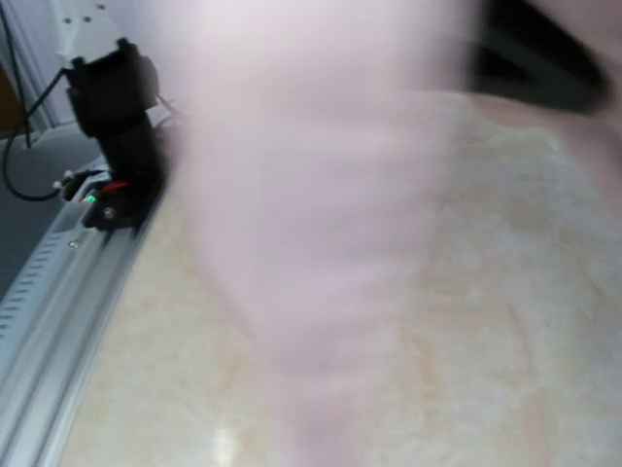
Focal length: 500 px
Operator: How much more distant from the viewpoint is the spot at pixel (x=82, y=198) than the spot at pixel (x=403, y=401)? Reply in plain English.
Robot: It's 0.264 metres deeper.
Operator: What depth does the camera see the spot at pixel (x=340, y=398) at? Reply in plain English.
Robot: The spot at pixel (x=340, y=398) sits about 0.285 metres away.
Operator: What distance separates the spot at pixel (x=575, y=344) from the camera? Reply in plain English.
Robot: 0.278 metres from the camera.
Operator: Estimate the camera's range to the spot at pixel (x=388, y=429). Reply in plain English.
Robot: About 0.264 metres.
Operator: Distance of the spot at pixel (x=381, y=337) from the lens? Reply in plain English.
Robot: About 0.315 metres from the camera.
Operator: Compute the depth of the spot at pixel (x=61, y=378) in camera coordinates. Reply in plain English.
Robot: 0.334 metres or so.
